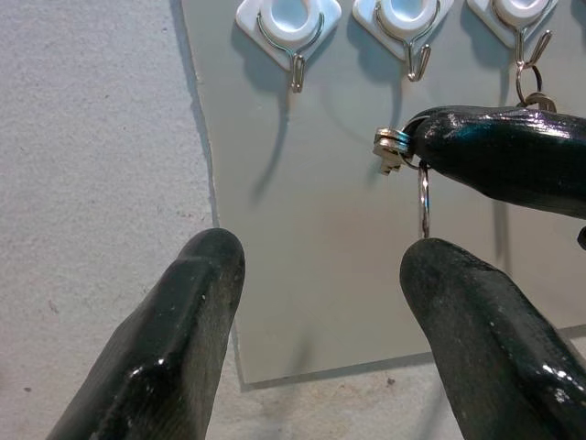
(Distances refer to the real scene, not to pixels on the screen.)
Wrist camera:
- the spot at pixel (167, 149) → the spot at pixel (237, 159) length: 4.0 cm
- the keys at pixel (396, 148) observed depth: 13.5 cm
- the spot at pixel (533, 198) camera depth: 12.3 cm
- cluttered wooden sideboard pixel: not in this picture
